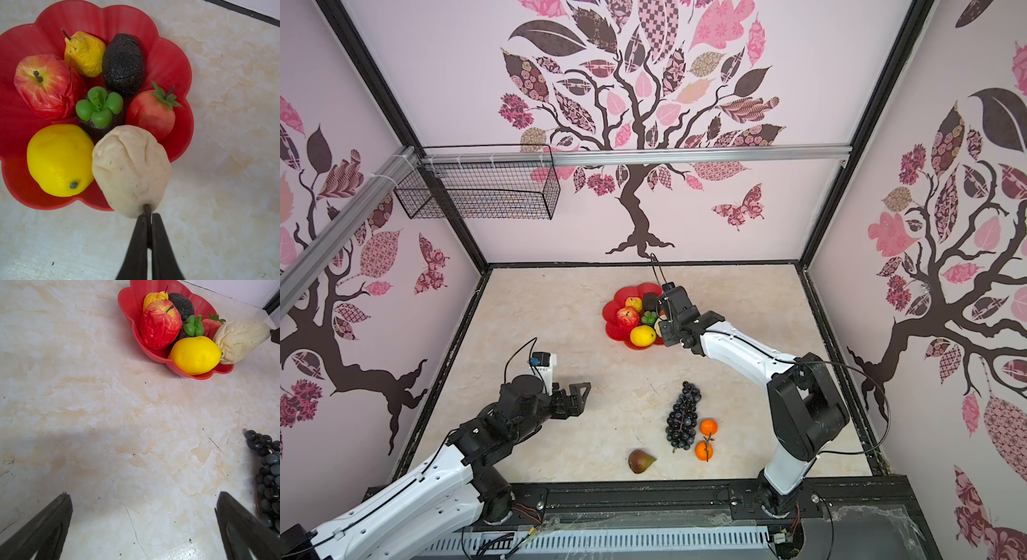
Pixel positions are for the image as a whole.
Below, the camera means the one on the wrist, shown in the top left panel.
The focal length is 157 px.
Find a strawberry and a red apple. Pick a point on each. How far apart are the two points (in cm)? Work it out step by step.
Strawberry: at (152, 113), depth ≈ 17.3 cm
Red apple: at (43, 84), depth ≈ 16.5 cm
Gap across the image ≈ 11.7 cm
Depth gap = 17.3 - 16.5 = 0.8 cm
Total distance = √(gap across the image² + depth gap²) = √(11.7² + 0.8²) = 11.7 cm
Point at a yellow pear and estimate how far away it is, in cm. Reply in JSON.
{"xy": [84, 53], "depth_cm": 19.4}
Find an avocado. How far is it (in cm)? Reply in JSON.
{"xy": [124, 64], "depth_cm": 18.9}
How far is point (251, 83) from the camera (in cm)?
27.0
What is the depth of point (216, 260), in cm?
20.5
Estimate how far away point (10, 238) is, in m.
0.188
